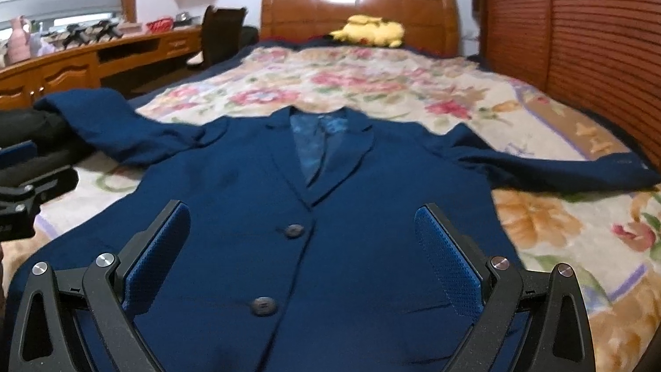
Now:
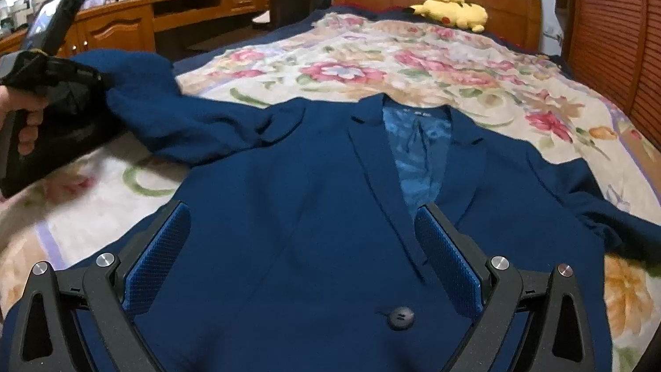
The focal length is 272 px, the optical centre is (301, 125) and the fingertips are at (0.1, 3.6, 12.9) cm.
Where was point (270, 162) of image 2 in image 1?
[203, 158]
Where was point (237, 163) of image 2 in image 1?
[179, 160]
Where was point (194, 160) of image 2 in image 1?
[150, 162]
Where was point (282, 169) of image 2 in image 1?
[212, 160]
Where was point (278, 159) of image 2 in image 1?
[209, 156]
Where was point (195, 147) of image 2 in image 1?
[150, 152]
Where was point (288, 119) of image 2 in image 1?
[216, 131]
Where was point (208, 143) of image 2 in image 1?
[158, 149]
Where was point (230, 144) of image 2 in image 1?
[175, 148]
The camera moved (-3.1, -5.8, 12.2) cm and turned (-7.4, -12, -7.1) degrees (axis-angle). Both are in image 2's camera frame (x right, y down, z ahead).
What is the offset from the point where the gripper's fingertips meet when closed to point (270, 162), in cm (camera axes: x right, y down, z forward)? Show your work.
Match in image 1: (203, 158)
Lens distortion: small
Corrected for the turn = (203, 158) rotated by (7.4, 12, 7.1) degrees = (263, 114)
Shift in y = 114 - 162 = -48 px
Pixels from centre = 114 - 125 = -11 px
Depth = (focal length · move down - pixels from centre · move ahead) / shift = (272 · (-5.8) - (-11) · 12.2) / (-48) = (-1577.6 - (-134.2)) / (-48) = -1443.4 / (-48) = 30.1 cm
Right of the camera = (x - centre x) · depth / focal length = (270 - 301) · 30.1 / 272 = -3.4 cm
Down from the camera = (y - centre y) · depth / focal length = (162 - 125) · 30.1 / 272 = 4.1 cm
From the fingertips = (right, down, depth) - fingertips = (-3.4, 4.1, 30.1) - (0.1, 3.6, 12.9) = (-3.5, 0.5, 17.2) cm
If I closed now, would that point be between the fingertips? no
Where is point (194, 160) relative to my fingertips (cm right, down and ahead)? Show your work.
Match in image 1: (150, 162)
Lens distortion: significant, but it mostly cancels in the depth
Corrected for the turn = (150, 162) rotated by (7.4, 12, 7.1) degrees = (217, 111)
Shift in y = 111 - 160 = -49 px
Pixels from centre = 111 - 125 = -14 px
Depth = (focal length · move down - pixels from centre · move ahead) / shift = (272 · (-5.8) - (-14) · 12.2) / (-49) = (-1577.6 - (-170.8)) / (-49) = -1406.8 / (-49) = 28.7 cm
Right of the camera ≈ -12.1 cm
Down from the camera ≈ 4.0 cm
From the fingertips = (right, down, depth) - fingertips = (-12.1, 4.0, 28.7) - (0.1, 3.6, 12.9) = (-12.2, 0.4, 15.8) cm
If I closed now, would that point be between the fingertips? no
